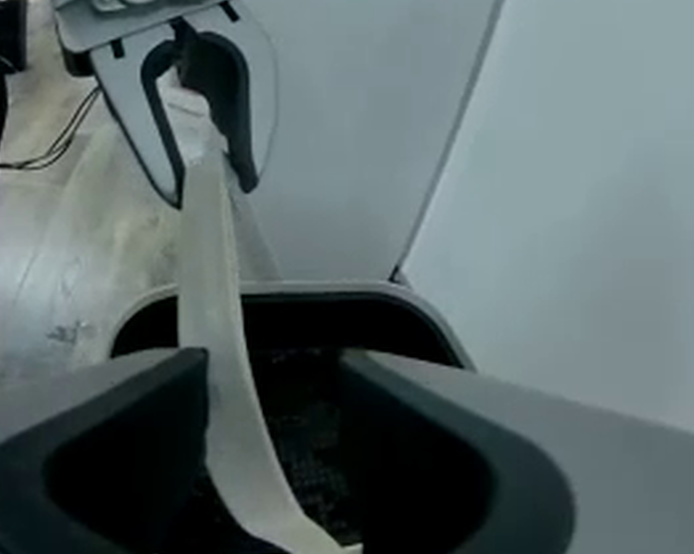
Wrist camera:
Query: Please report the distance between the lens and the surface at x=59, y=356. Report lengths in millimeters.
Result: 453 mm or so.
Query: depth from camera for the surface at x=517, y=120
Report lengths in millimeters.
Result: The depth is 374 mm.
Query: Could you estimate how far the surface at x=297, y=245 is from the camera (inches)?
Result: 20.3 in.
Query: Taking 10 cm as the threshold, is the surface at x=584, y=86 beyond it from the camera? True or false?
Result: true
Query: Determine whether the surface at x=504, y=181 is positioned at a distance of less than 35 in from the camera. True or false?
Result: true
